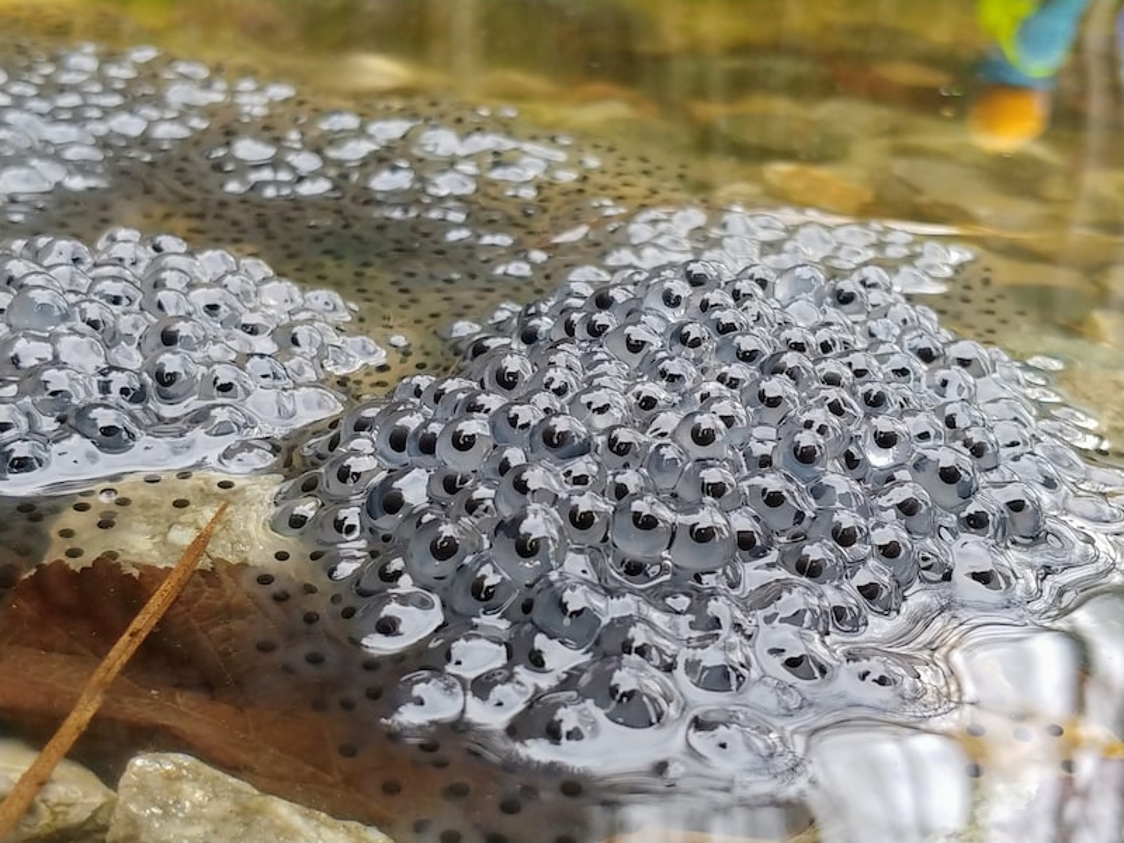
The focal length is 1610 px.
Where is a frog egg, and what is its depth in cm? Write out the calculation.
Pixel: (739, 742)
Endpoints: (687, 722), (798, 766)
Span in pixels = sqrt((798 - 687)**2 + (766 - 722)**2) = 119 px
True span ~ 1.0 cm
Depth = focal length * true span / span in pixels = 1610 * 1.0 / 119 = 13.5 cm
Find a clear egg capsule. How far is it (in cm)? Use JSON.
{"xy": [630, 691], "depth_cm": 13.6}
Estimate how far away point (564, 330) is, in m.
0.175
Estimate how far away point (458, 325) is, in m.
0.185
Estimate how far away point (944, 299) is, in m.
0.200
